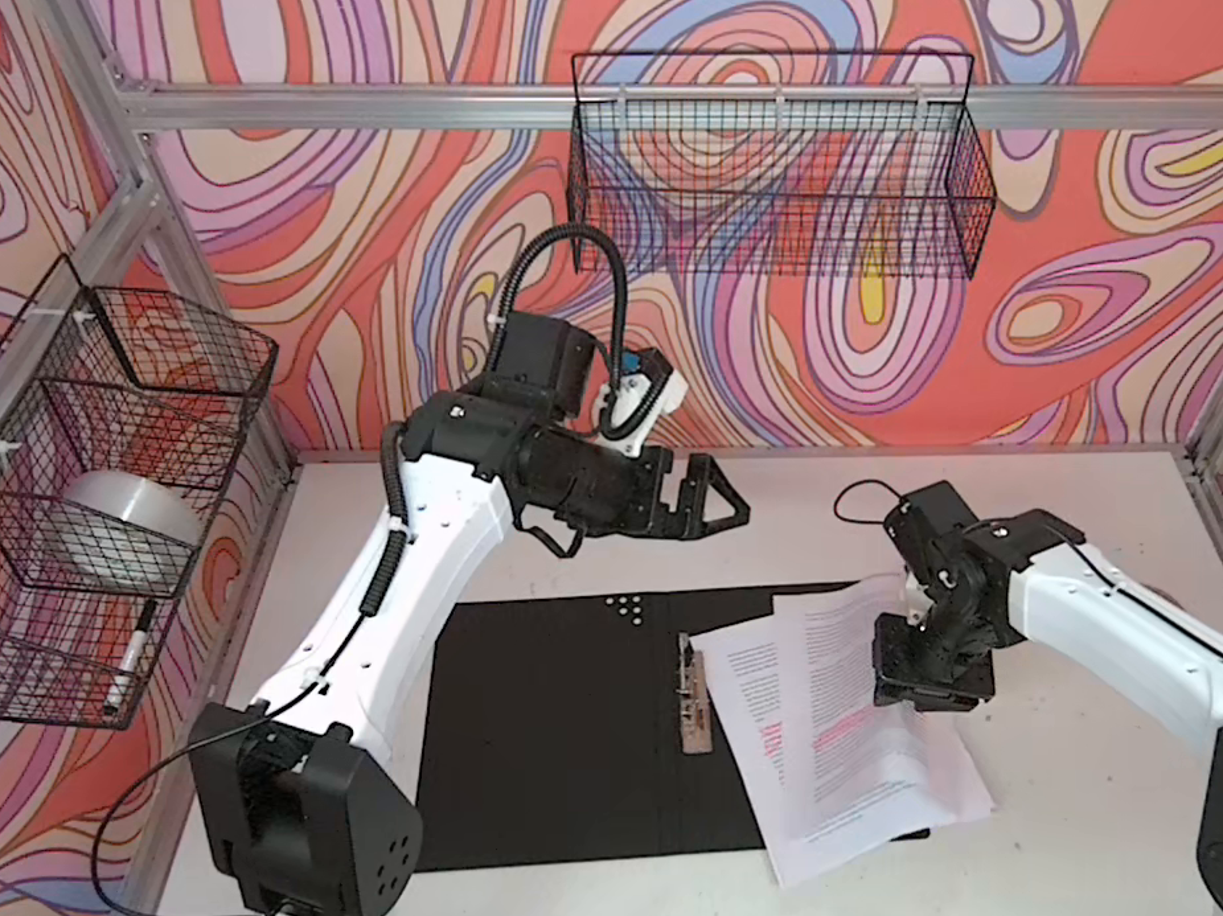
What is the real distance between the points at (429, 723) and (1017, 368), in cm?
80.1
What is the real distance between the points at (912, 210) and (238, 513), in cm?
86.7
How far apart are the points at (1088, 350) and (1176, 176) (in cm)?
22.3
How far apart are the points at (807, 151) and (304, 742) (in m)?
0.78
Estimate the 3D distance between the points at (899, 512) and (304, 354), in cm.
76.4
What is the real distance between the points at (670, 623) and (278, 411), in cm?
57.8
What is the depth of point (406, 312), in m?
1.12
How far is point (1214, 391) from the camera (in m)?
1.23
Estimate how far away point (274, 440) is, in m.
1.22
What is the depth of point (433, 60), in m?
0.91
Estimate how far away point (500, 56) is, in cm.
91.3
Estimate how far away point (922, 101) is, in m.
0.90
